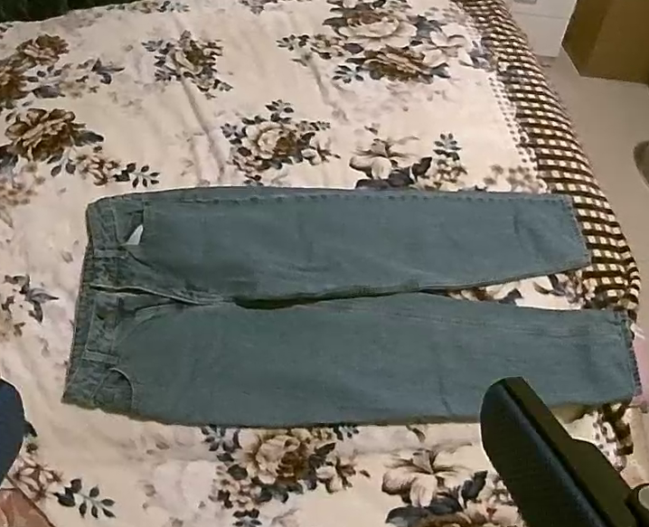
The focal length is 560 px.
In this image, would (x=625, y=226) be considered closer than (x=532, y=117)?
No

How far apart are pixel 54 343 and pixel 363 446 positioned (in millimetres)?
462

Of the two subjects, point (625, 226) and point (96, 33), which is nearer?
point (96, 33)

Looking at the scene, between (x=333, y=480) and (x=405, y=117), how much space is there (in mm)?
674

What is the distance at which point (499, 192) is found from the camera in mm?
942

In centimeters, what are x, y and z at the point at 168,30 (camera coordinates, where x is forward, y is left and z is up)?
(115.3, 34.9, 53.4)

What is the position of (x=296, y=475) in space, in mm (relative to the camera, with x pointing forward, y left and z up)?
(704, 31, -285)

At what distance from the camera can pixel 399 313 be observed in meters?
0.803

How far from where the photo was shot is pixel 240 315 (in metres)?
0.782

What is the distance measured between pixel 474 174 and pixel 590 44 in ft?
4.437

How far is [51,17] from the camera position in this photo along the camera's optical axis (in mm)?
1164

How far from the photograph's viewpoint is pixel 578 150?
103.8cm

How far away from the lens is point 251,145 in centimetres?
97.1

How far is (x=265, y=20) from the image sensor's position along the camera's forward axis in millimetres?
1194

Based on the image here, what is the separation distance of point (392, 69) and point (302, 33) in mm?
227

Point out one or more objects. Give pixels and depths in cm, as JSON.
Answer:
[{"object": "floral bedspread", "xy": [157, 93], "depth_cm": 103.1}]

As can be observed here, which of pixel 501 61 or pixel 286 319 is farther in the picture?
pixel 501 61

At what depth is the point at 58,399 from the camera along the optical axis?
691 mm
